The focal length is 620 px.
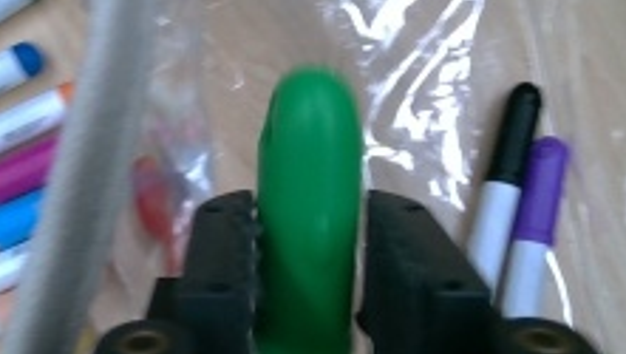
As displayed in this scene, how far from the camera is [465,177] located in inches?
10.88

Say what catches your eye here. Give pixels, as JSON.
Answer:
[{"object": "green marker", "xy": [310, 143]}]

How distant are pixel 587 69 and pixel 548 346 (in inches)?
9.89

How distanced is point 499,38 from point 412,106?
52mm

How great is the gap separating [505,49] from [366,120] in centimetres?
7.2

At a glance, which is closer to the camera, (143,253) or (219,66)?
(143,253)

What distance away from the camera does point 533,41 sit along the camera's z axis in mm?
290

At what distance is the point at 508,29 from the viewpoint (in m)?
0.289

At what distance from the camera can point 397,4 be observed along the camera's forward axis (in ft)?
0.929

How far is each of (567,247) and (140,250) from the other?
184 millimetres

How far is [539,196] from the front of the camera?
0.263 m

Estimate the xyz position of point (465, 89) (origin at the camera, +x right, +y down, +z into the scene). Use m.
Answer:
(0.067, -0.039, 0.282)

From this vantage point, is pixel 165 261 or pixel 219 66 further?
pixel 219 66

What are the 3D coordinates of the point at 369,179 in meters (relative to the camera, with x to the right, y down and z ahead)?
(0.024, 0.001, 0.270)

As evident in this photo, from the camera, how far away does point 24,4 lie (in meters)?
0.250

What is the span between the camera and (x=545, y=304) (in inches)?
10.76

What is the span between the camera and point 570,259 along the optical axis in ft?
0.912

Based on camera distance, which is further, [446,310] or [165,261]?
[165,261]
